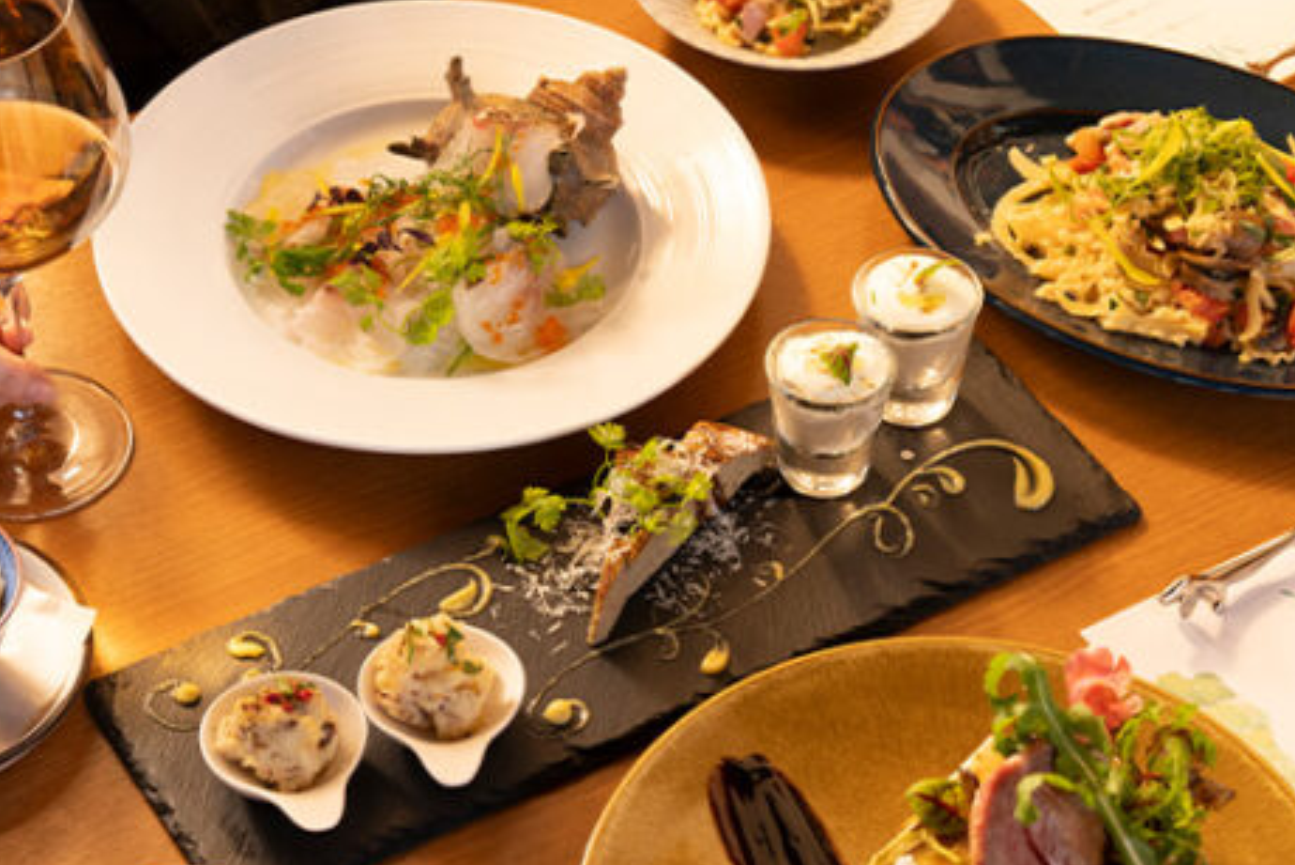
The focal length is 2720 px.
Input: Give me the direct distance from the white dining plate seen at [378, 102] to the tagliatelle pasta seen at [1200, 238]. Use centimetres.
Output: 36.3 cm
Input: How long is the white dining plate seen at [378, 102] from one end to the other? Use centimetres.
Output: 27.5 cm
